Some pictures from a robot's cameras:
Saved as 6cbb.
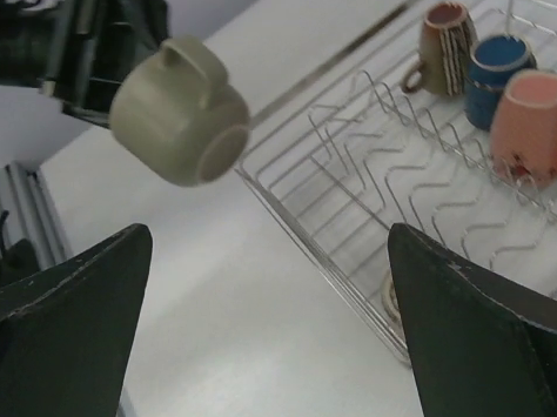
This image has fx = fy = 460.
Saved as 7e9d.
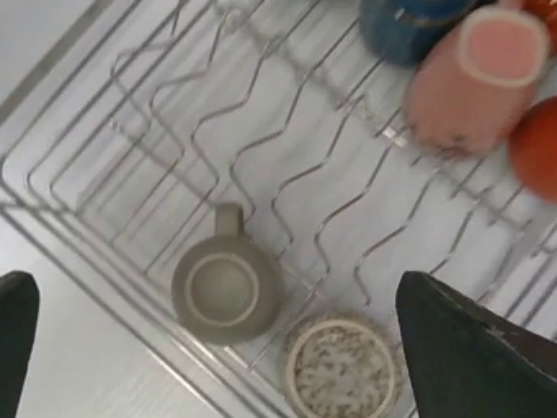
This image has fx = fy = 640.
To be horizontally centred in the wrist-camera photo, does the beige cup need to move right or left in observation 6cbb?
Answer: right
